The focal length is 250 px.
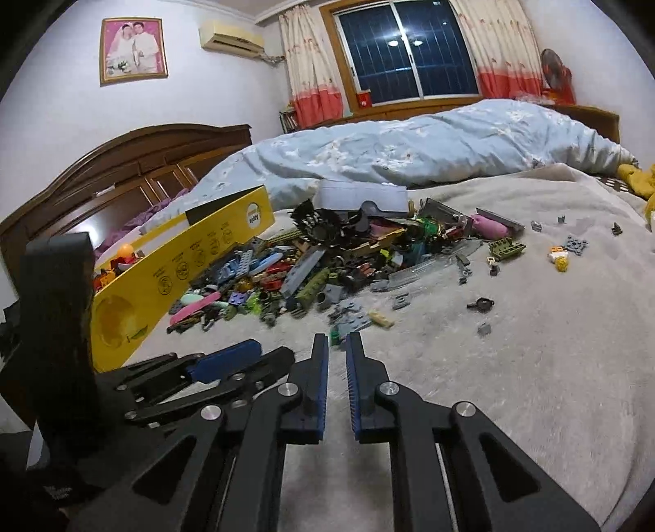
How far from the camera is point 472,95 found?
1.81 metres

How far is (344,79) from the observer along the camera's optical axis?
2125 millimetres

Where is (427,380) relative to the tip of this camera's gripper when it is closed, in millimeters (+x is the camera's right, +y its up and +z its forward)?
(57, -29, 7)

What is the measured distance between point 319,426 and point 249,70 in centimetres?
291.7

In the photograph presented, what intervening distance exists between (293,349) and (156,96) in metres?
1.90

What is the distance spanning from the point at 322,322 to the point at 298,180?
50.5cm

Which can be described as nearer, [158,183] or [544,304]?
[544,304]

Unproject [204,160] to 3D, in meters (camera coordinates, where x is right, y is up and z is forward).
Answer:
(-0.876, 0.778, 1.423)

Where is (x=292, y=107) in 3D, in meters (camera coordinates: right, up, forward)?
(-0.459, 1.868, 2.325)

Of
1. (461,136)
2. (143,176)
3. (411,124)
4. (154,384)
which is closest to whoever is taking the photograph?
(154,384)

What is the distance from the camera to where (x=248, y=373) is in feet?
0.42

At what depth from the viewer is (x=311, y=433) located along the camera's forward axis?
2.58 inches

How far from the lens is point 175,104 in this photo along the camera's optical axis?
47.01 inches

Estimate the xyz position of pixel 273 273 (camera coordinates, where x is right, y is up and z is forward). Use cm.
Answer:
(-6.7, 0.1, 27.9)

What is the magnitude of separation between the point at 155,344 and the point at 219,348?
0.366 ft

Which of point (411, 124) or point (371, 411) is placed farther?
point (411, 124)

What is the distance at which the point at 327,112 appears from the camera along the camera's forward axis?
214.8 centimetres

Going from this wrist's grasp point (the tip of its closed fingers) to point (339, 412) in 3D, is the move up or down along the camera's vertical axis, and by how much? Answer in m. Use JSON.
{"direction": "down", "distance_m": 0.047}

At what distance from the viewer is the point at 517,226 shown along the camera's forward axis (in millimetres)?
239

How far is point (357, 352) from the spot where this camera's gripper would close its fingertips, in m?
0.03

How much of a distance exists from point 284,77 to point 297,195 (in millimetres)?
2713

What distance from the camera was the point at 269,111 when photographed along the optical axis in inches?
87.38

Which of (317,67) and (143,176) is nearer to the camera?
(143,176)

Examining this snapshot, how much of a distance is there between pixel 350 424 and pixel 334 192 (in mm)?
237

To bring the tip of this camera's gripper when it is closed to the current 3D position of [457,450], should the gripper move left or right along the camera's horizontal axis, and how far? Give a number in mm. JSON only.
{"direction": "right", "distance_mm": 35}

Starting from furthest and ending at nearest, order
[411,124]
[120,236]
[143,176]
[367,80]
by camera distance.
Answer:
[367,80]
[143,176]
[120,236]
[411,124]

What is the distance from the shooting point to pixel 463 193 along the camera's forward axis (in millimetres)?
409
